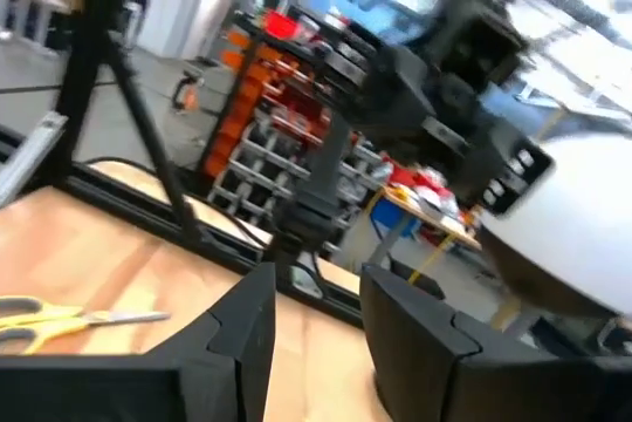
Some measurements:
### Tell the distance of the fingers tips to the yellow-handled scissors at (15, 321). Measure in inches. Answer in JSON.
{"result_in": 13.2}

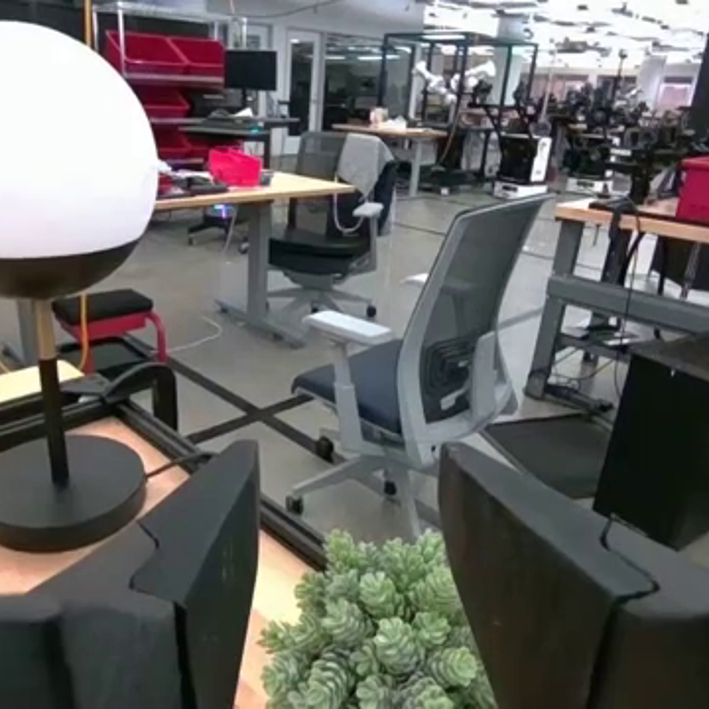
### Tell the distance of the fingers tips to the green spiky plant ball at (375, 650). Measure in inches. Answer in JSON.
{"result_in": 8.8}

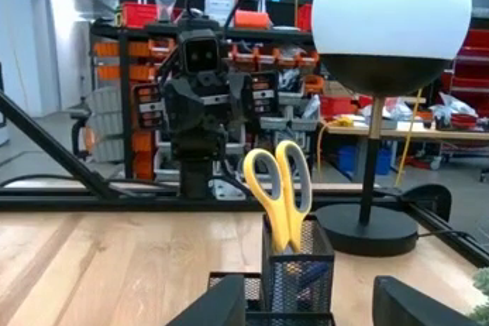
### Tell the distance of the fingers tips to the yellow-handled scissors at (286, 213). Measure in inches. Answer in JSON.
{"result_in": 11.2}

